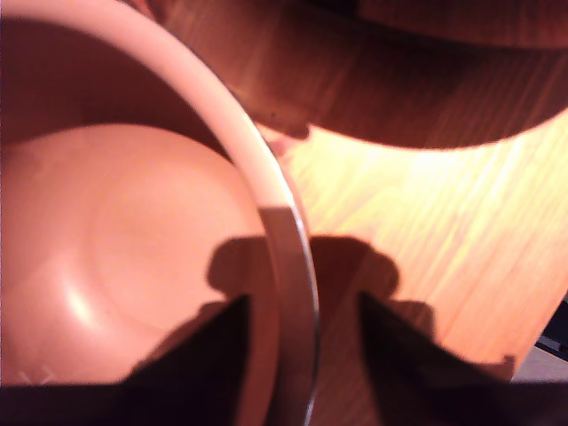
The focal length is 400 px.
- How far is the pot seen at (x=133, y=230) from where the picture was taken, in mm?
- Looks like 208 mm.
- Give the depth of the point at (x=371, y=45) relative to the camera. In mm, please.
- I'd say 199 mm.
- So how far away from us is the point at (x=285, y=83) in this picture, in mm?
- 207 mm.
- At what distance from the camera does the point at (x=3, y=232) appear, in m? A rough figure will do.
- 0.18 m or so.
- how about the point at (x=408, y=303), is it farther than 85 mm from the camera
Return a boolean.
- True
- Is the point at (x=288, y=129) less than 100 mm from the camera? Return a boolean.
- False
